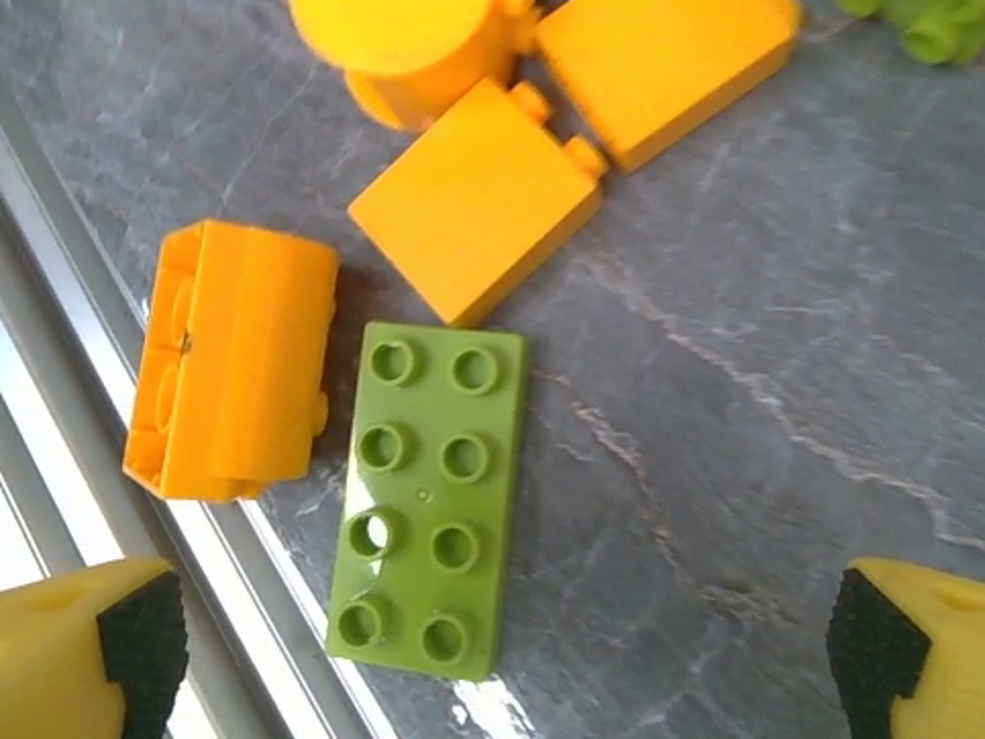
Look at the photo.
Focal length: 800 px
Operator: Dragging the mouse pointer from the square orange brick seen at x=665, y=35 to the tipped orange brick seen at x=237, y=356 in this image, which way would it move, left or right?
Options: right | left
Robot: left
Operator: Which direction, right or left, in the image should the square orange brick seen at x=665, y=35 be carried to place it onto the tipped orange brick seen at x=237, y=356?
Options: left | right
Robot: left
